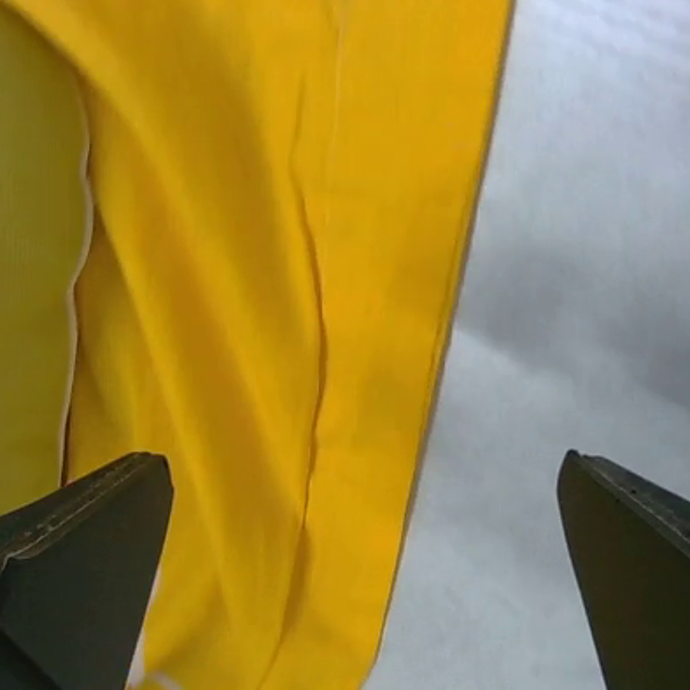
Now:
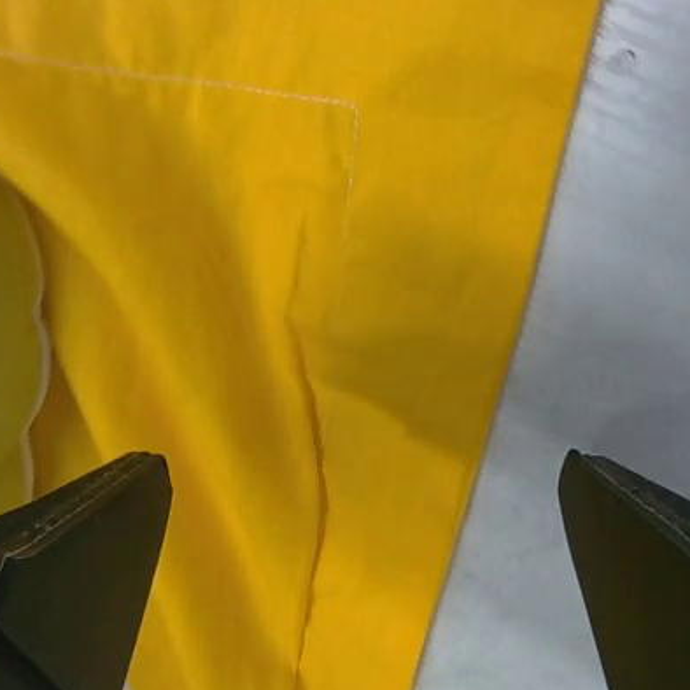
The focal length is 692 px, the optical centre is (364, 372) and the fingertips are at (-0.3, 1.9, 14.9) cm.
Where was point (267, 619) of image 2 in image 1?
[276, 466]
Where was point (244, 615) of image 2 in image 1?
[255, 464]
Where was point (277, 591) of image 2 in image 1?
[284, 438]
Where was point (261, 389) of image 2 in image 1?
[270, 236]
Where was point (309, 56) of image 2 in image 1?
out of view
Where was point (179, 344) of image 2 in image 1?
[200, 192]
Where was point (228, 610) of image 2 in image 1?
[242, 459]
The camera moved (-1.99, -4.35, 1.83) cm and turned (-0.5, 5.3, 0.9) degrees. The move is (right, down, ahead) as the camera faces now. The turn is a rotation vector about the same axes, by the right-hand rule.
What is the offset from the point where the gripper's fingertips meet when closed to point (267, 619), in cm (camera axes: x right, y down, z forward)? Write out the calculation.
In image 1: (276, 466)
Lens distortion: small
Without the rotation = (276, 466) rotated by (0.5, -5.3, -0.9) degrees = (212, 463)
Disparity in y = 463 - 619 = -156 px
Pixels from centre = 463 - 372 = 91 px
Depth = (focal length * move down - pixels from centre * move ahead) / disparity = (692 * (-4.35) - 91 * 1.83) / (-156) = (-3010.2 - 166.53) / (-156) = -3176.73 / (-156) = 20.4 cm
Right of the camera = (x - centre x) * depth / focal length = (267 - 364) * 20.4 / 692 = -2.9 cm
Down from the camera = (y - centre y) * depth / focal length = (619 - 372) * 20.4 / 692 = 7.3 cm
Offset = (right, down, depth) - fingertips = (-2.9, 7.3, 20.4) - (-0.3, 1.9, 14.9) = (-2.6, 5.4, 5.5) cm
Would closing now pinch that exact spot? no
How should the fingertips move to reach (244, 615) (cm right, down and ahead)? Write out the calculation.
In image 1: (255, 464)
Lens distortion: small
Without the rotation = (255, 464) rotated by (0.5, -5.3, -0.9) degrees = (190, 462)
Disparity in y = 462 - 615 = -153 px
Pixels from centre = 462 - 372 = 90 px
Depth = (focal length * move down - pixels from centre * move ahead) / disparity = (692 * (-4.35) - 90 * 1.83) / (-153) = (-3010.2 - 164.7) / (-153) = -3174.9 / (-153) = 20.8 cm
Right of the camera = (x - centre x) * depth / focal length = (244 - 364) * 20.8 / 692 = -3.6 cm
Down from the camera = (y - centre y) * depth / focal length = (615 - 372) * 20.8 / 692 = 7.3 cm
Offset = (right, down, depth) - fingertips = (-3.6, 7.3, 20.8) - (-0.3, 1.9, 14.9) = (-3.3, 5.4, 5.9) cm
Would closing now pinch that exact spot? no
